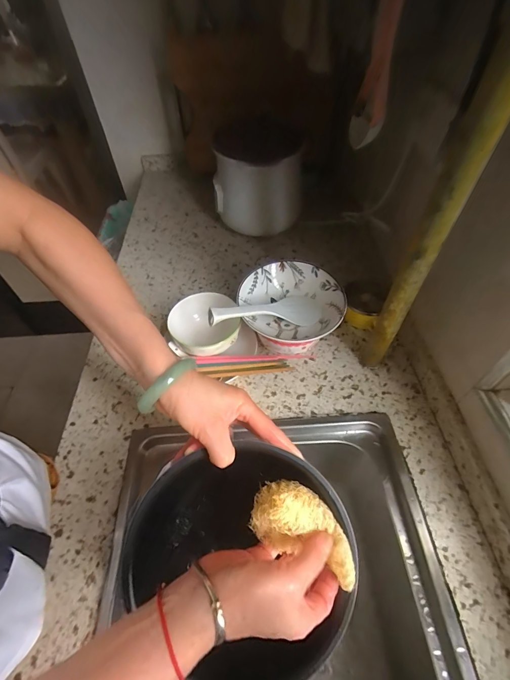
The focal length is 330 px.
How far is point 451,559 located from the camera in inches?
15.90

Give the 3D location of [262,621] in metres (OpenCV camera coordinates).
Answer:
(0.005, 0.195, 0.230)

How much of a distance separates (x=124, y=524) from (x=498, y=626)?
1.481ft

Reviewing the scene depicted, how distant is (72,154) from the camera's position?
1869 millimetres

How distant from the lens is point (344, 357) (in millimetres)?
593

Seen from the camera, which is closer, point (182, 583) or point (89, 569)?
point (182, 583)

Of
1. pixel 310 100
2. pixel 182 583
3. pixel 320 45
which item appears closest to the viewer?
pixel 182 583

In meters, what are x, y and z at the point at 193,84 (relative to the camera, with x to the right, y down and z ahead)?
(-0.148, -0.610, 0.791)

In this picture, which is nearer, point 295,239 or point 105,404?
point 105,404

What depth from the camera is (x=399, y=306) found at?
0.45 meters

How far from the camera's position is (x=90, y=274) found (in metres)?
0.31

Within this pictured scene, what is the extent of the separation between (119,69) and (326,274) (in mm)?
784

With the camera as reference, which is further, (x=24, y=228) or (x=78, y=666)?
(x=24, y=228)

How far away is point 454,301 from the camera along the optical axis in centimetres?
49.9

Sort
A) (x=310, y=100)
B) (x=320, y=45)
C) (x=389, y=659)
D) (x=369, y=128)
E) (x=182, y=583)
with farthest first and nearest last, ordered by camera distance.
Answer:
(x=310, y=100) > (x=320, y=45) > (x=389, y=659) > (x=369, y=128) > (x=182, y=583)

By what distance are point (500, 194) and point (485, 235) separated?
69 millimetres

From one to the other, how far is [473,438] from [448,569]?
165 mm

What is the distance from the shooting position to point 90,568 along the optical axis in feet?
1.33

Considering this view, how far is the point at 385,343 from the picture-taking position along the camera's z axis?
512mm

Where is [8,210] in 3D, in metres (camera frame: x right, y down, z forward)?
(-0.218, -0.115, 0.292)

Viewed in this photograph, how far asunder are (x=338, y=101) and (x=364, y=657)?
90.8 centimetres

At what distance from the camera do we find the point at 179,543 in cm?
37.9

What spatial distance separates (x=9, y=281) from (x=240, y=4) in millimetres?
1408
